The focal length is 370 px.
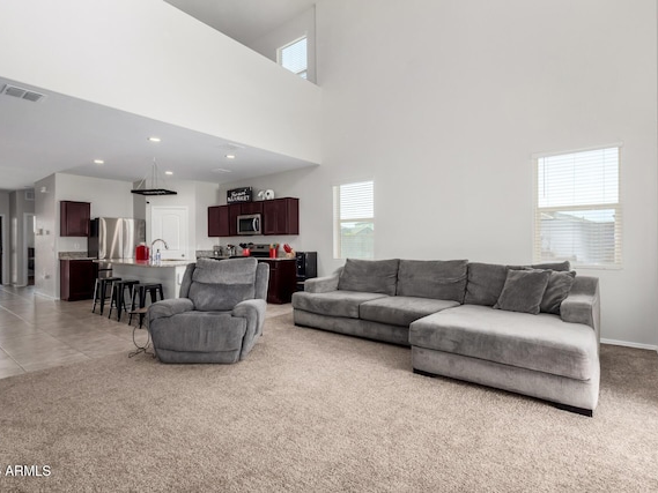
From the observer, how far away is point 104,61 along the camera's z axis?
4004 millimetres

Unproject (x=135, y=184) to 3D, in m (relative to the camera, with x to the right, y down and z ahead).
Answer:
(-4.58, -1.48, 8.90)

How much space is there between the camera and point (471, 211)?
16.6 ft

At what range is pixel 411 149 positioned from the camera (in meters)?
5.67

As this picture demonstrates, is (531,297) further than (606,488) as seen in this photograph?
Yes

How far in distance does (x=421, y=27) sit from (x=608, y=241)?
3984mm

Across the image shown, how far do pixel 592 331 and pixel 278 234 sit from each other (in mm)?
5675

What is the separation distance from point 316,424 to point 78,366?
8.19 feet

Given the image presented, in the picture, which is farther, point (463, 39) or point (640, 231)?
point (463, 39)

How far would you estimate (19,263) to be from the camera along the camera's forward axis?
10665 millimetres

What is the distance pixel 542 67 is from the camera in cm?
445

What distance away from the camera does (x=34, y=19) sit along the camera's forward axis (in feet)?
11.5

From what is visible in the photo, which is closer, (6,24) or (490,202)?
(6,24)

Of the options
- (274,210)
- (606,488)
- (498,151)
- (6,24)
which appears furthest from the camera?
(274,210)

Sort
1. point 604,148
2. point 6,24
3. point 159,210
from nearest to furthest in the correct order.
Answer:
point 6,24 → point 604,148 → point 159,210

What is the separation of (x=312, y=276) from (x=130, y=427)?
4828mm

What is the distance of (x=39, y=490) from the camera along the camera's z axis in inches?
68.7

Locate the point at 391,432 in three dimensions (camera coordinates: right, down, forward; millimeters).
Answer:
(375, 1112, 2200)

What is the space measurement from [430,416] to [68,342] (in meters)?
4.14

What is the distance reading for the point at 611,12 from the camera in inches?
157

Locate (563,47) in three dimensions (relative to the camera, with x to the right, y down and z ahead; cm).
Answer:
(278, -235, 430)

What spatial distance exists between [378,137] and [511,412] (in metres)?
4.66

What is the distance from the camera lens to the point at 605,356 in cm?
364
